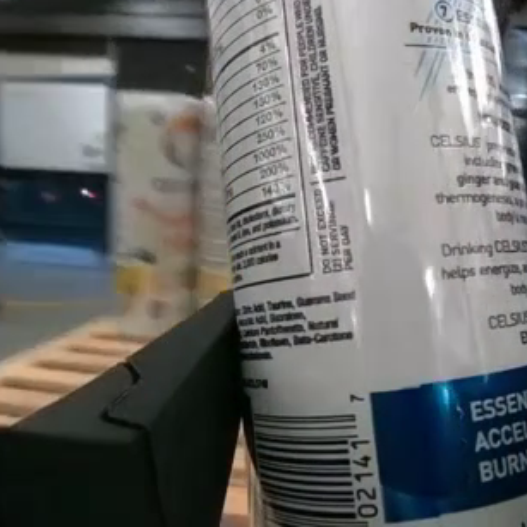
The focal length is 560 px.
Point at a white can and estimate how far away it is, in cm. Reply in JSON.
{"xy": [402, 387], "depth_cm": 7.3}
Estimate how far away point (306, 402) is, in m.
0.076
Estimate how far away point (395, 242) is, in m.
0.077
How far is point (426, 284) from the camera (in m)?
0.076
